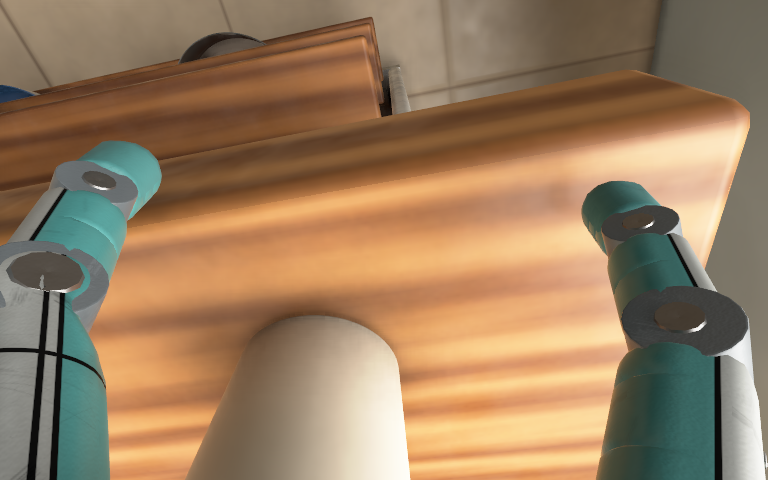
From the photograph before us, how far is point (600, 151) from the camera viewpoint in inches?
5.18

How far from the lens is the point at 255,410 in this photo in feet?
0.423

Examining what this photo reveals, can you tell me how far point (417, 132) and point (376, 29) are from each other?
0.886 meters

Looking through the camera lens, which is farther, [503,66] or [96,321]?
[503,66]

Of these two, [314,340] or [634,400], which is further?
[314,340]

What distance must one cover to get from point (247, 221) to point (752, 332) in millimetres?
1054

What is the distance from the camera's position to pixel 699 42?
31.73 inches

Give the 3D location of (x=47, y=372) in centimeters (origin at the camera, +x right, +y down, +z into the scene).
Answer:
(-4.5, 1.8, 5.2)

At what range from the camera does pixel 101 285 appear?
2.69 inches

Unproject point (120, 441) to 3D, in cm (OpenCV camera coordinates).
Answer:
(-15.1, 11.5, 22.1)

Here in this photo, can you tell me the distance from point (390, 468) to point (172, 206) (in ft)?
0.400

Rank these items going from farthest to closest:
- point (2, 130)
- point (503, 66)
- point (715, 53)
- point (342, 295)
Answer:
1. point (503, 66)
2. point (715, 53)
3. point (2, 130)
4. point (342, 295)

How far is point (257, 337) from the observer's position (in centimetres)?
16.8

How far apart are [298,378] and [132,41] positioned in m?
1.112

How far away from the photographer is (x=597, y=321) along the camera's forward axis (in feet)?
0.568

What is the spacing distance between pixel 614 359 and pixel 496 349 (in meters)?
0.059

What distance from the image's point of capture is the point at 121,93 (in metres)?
0.422

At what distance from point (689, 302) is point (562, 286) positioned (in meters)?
0.097

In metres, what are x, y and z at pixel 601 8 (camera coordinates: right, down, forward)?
(0.507, -0.540, 0.901)

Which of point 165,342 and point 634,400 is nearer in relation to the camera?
point 634,400

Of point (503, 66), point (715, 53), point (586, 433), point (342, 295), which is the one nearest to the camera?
point (342, 295)

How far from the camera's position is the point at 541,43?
93.9 cm

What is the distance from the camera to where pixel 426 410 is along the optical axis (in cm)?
20.7
